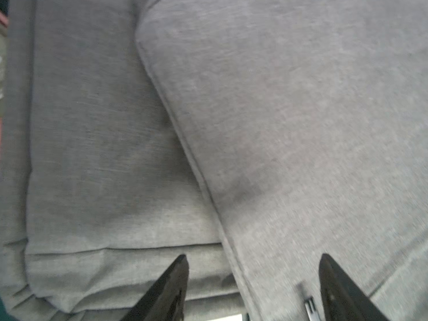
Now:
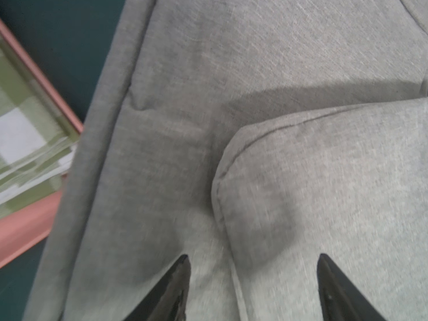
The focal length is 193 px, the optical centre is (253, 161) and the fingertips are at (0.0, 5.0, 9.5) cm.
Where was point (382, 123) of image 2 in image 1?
out of view
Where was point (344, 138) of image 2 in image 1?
out of view
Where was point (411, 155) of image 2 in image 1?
[352, 19]
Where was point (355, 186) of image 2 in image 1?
[286, 42]
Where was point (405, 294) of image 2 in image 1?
[368, 154]
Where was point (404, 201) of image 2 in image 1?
[351, 65]
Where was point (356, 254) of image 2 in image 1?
[301, 111]
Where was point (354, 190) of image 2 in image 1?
[285, 46]
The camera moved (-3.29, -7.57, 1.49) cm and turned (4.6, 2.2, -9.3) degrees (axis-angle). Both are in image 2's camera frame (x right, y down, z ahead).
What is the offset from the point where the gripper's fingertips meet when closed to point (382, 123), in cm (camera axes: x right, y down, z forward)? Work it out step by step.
Match in image 1: out of view, so can't triangulate
Estimated depth ≈ 13.0 cm
Right of the camera ≈ 8.7 cm
Down from the camera ≈ -2.3 cm
Offset = (right, down, depth) - fingertips = (8.7, -2.3, 13.0) - (0.0, 5.0, 9.5) = (8.7, -7.3, 3.5) cm
Between the fingers? no
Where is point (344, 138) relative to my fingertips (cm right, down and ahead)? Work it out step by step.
Match in image 1: out of view, so can't triangulate
Estimated depth ≈ 12.0 cm
Right of the camera = (x - centre x) × depth / focal length = (344 - 253) × 12.0 / 193 = 5.7 cm
Down from the camera = (y - centre y) × depth / focal length = (138 - 161) × 12.0 / 193 = -1.4 cm
Offset = (right, down, depth) - fingertips = (5.7, -1.4, 12.0) - (0.0, 5.0, 9.5) = (5.7, -6.4, 2.5) cm
Between the fingers? no
